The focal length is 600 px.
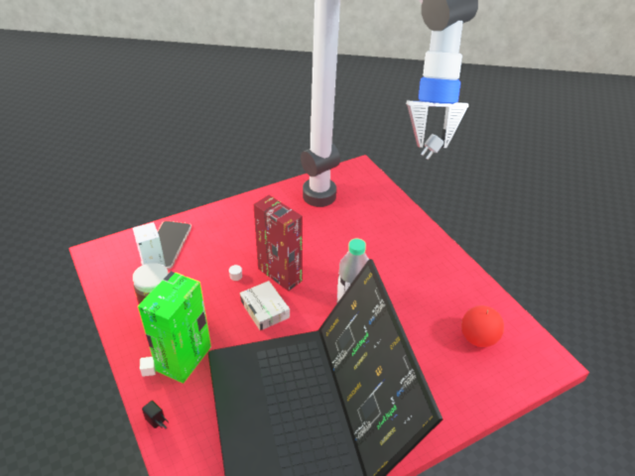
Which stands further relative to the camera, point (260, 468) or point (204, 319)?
point (204, 319)

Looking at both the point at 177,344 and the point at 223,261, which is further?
the point at 223,261

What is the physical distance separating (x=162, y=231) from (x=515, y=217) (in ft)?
5.850

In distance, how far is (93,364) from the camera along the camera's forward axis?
2.033 m

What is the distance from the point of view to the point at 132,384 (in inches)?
41.34

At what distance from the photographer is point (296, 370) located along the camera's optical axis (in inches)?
41.84

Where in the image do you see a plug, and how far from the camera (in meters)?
(154, 415), 0.965 meters

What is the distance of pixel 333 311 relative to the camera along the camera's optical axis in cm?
109.5

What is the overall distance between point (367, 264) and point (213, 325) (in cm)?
33.2

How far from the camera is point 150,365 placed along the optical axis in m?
1.052

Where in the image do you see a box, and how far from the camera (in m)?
(279, 241), 1.139 m

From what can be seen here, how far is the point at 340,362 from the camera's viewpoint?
1.041 metres

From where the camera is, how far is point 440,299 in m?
1.206

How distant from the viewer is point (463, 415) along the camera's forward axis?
3.338 feet

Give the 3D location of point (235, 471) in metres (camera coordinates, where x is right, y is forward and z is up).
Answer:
(-0.127, 0.926, -0.362)

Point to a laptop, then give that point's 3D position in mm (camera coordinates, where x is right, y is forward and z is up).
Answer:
(324, 394), at (13, 1029, -269)

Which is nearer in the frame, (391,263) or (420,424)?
(420,424)

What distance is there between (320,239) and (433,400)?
1.861 ft

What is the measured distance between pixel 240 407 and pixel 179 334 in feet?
0.531

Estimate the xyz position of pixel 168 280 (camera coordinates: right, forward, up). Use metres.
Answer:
(-0.247, 0.990, -0.070)
